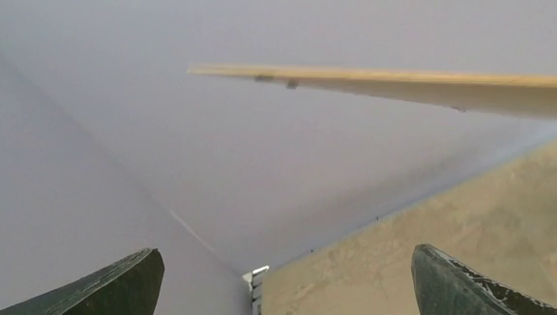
Which would the camera see as farther away: the surface at 184,14 or the surface at 450,186? -> the surface at 450,186
From this vantage point, how far off is the surface at 264,100 in cm? -> 61 centimeters
Distance of the surface at 359,186 from camera < 40 centimeters? Reply YES or NO. -> NO
how far is it the surface at 472,42 to the surface at 359,186
Use cm. -> 28 centimeters
Is the camera more than 43 centimeters away from the surface at 472,42? Reply YES or NO. -> YES
Please compute the straight-line distance between the surface at 184,14 and the surface at 264,100. Use cm. -> 15 centimeters
Report the depth value at the surface at 28,199. Use cm. -> 50 centimeters
What's the depth of the surface at 62,117 in this frame in cm? -> 62 centimeters
